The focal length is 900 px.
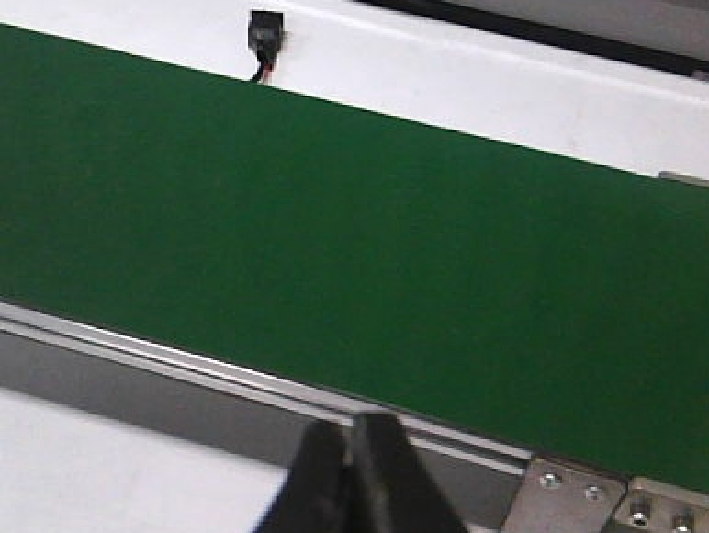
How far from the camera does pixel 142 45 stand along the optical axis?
1.789ft

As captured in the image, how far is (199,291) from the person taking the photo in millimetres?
349

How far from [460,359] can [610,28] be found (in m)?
0.302

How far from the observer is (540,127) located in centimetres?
51.7

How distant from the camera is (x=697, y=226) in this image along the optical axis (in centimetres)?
38.3

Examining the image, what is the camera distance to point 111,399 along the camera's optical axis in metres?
0.377

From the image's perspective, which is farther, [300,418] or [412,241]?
[412,241]

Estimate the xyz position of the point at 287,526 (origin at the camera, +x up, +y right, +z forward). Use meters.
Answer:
(-0.024, -0.006, 0.086)

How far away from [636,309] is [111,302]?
20.2cm

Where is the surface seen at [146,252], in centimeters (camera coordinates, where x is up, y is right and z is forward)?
(0.6, -8.3, 35.8)

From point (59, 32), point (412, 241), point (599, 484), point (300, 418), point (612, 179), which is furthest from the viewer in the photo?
point (59, 32)

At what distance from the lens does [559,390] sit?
1.086ft

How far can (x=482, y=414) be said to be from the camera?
323 millimetres

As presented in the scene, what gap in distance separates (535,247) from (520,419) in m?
0.081

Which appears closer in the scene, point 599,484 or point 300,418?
point 599,484

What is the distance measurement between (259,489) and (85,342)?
9.5cm

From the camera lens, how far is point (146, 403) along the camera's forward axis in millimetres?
369

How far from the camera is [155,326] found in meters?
0.338

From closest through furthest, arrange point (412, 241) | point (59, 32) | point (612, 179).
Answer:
point (412, 241) → point (612, 179) → point (59, 32)

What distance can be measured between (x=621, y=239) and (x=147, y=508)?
0.222 m

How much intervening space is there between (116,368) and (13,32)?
189 millimetres

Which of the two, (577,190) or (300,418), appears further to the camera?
(577,190)

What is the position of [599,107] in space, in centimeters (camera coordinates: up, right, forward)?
(9.3, 14.3, 53.0)
